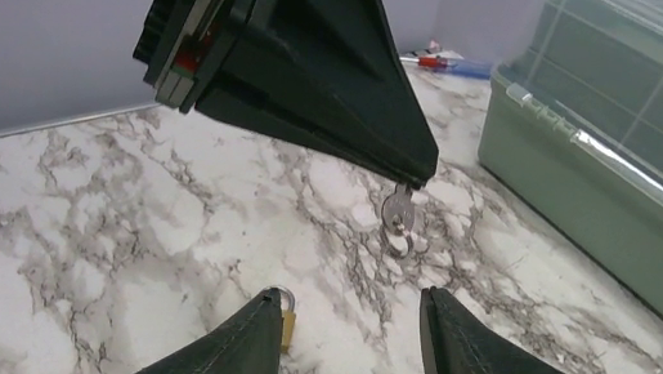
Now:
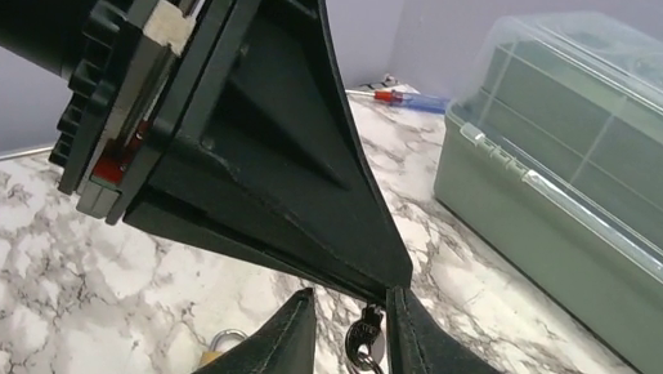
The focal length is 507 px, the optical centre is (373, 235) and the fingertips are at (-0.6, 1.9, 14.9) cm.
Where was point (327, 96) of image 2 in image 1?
[365, 1]
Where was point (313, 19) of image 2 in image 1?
out of view
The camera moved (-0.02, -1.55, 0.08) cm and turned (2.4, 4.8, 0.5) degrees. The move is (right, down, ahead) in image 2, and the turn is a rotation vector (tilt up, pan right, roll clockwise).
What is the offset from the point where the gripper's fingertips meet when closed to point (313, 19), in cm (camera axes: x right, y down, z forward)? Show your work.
Same point in image 1: out of view, so can't triangulate
Estimated depth: about 14.3 cm
Right of the camera = (x - centre x) * depth / focal length = (313 - 373) * 14.3 / 507 = -1.7 cm
Down from the camera = (y - centre y) * depth / focal length = (19 - 235) * 14.3 / 507 = -6.1 cm
Offset = (right, down, depth) - fingertips = (-1.7, -6.1, 14.3) - (-0.6, 1.9, 14.9) = (-1.1, -8.0, -0.6) cm
Between the fingers? no
